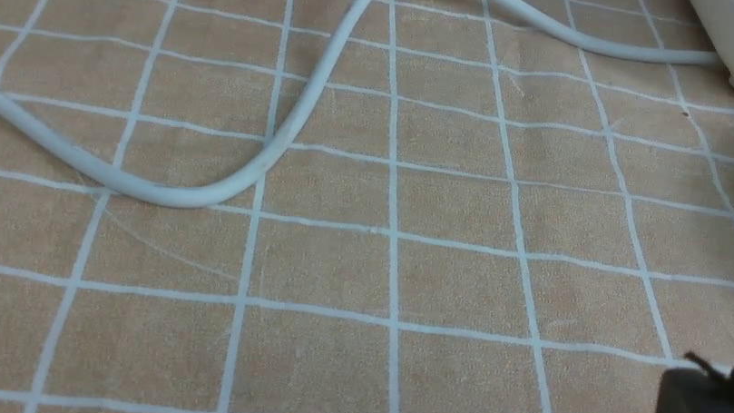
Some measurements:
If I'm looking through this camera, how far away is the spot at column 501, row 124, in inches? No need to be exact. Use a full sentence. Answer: Measured from the camera, the spot at column 501, row 124 is 14 in away.
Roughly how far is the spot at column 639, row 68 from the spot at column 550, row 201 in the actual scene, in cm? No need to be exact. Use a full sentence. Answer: distance from the spot at column 639, row 68 to the spot at column 550, row 201 is roughly 13 cm
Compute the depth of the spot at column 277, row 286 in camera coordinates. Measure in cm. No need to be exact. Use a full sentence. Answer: Measured from the camera, the spot at column 277, row 286 is 25 cm away.
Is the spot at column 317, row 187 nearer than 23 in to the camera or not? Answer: Yep
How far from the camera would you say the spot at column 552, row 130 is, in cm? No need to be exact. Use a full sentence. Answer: In camera coordinates, the spot at column 552, row 130 has a depth of 35 cm.
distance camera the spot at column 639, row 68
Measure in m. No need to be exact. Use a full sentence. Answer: Relative to the camera, the spot at column 639, row 68 sits at a depth of 0.41 m.
